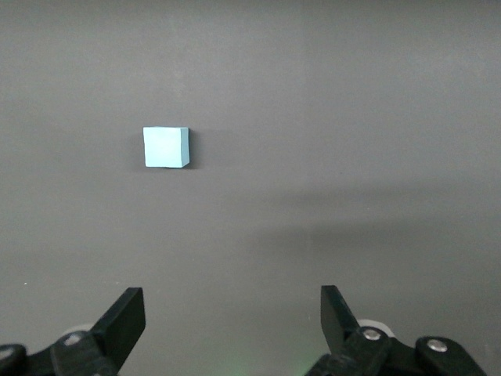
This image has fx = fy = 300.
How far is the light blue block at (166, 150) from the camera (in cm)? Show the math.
Physical size ~ 6.2 cm
Edges: (166, 127), (166, 167)
Apparent size = 167 - 127 = 40 px
Depth = focal length * physical size / apparent size = 300 * 6.2 / 40 = 46.5 cm
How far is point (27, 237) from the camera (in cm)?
57.9
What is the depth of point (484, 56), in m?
0.491
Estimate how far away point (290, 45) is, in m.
0.493
